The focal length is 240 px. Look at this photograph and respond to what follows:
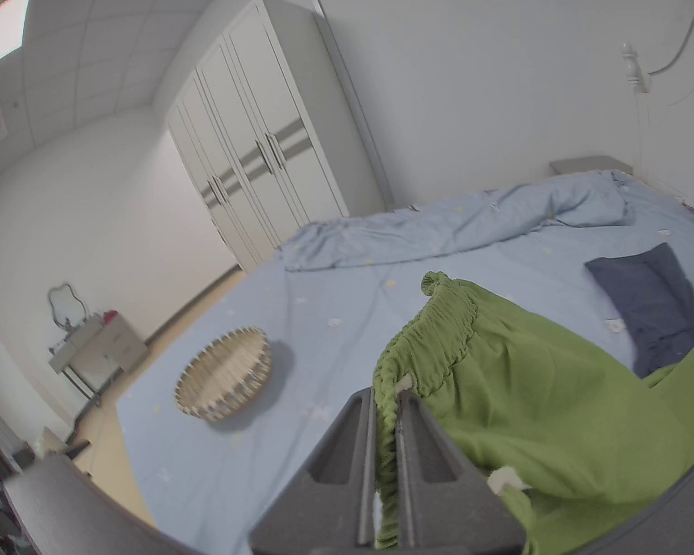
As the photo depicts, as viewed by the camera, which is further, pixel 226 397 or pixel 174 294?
pixel 174 294

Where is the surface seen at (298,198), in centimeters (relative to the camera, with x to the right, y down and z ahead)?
(-33.0, -51.9, 152.3)

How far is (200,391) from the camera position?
54.5cm

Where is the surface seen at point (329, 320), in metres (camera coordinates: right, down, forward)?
(-0.047, 0.113, 0.627)

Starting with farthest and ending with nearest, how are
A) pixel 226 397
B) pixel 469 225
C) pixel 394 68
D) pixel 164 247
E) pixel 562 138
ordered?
pixel 164 247 > pixel 394 68 > pixel 562 138 > pixel 469 225 > pixel 226 397

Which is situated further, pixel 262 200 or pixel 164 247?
pixel 164 247

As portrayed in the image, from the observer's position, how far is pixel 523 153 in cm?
107.9

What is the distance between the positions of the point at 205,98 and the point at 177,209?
219.2cm

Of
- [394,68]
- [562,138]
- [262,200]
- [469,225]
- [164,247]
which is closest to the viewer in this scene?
[469,225]

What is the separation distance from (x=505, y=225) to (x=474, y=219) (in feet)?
0.312

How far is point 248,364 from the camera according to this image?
1.947 ft

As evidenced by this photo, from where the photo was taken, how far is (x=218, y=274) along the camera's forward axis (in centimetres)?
357.1

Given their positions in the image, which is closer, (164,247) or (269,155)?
(269,155)

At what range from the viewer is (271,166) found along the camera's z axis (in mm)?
1465

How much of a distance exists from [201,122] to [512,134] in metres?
2.235

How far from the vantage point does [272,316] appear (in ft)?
2.540

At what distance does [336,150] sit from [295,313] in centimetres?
106.3

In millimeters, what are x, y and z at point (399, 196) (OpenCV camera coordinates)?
(387, -612, 1696)

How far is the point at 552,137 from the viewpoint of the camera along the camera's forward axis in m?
0.930

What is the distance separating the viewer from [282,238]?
6.048 feet

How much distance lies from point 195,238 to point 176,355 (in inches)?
119.01

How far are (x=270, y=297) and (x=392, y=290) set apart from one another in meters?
0.516

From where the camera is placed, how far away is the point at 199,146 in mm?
1700
